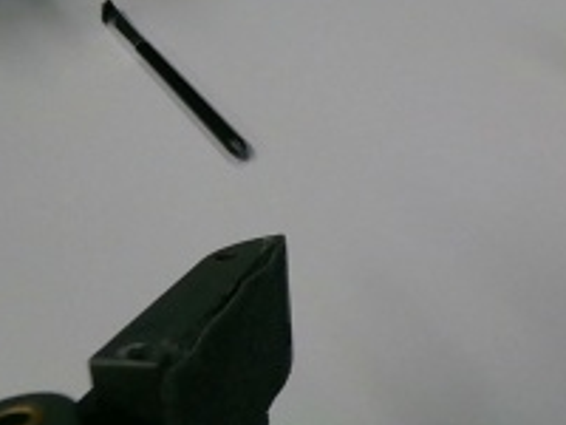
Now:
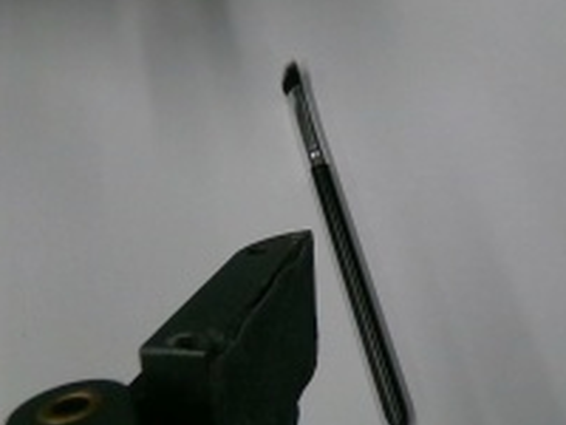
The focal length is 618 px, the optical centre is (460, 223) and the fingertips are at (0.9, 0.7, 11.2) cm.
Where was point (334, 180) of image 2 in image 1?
[163, 56]
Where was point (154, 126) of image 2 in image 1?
out of view
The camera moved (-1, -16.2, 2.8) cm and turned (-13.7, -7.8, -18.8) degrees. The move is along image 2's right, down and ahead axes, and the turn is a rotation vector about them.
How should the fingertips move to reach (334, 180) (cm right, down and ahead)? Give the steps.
In image 1: (163, 56)
Lens distortion: small
Corrected for the turn = (163, 56) rotated by (13.7, 7.8, 18.8) degrees = (329, -184)
Disparity in y = -184 - 180 = -364 px
Pixels from centre = -184 - 223 = -407 px
Depth = (focal length * move down - pixels from centre * move ahead) / disparity = (618 * (-16.2) - (-407) * 2.8) / (-364) = (-10011.6 - (-1139.6)) / (-364) = -8872 / (-364) = 24.4 cm
Right of the camera = (x - centre x) * depth / focal length = (334 - 460) * 24.4 / 618 = -5.0 cm
Down from the camera = (y - centre y) * depth / focal length = (180 - 223) * 24.4 / 618 = -1.7 cm
Offset = (right, down, depth) - fingertips = (-5.0, -1.7, 24.4) - (0.9, 0.7, 11.2) = (-5.9, -2.4, 13.2) cm
Between the fingers? no
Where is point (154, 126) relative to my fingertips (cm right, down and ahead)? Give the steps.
In image 1: out of view, so can't triangulate
Estimated depth ~ 25.2 cm
Right of the camera = (x - centre x) * depth / focal length = (154 - 460) * 25.2 / 618 = -12.5 cm
Down from the camera = (y - centre y) * depth / focal length = (126 - 223) * 25.2 / 618 = -4.0 cm
Offset = (right, down, depth) - fingertips = (-12.5, -4.0, 25.2) - (0.9, 0.7, 11.2) = (-13.4, -4.7, 14.0) cm
Between the fingers? no
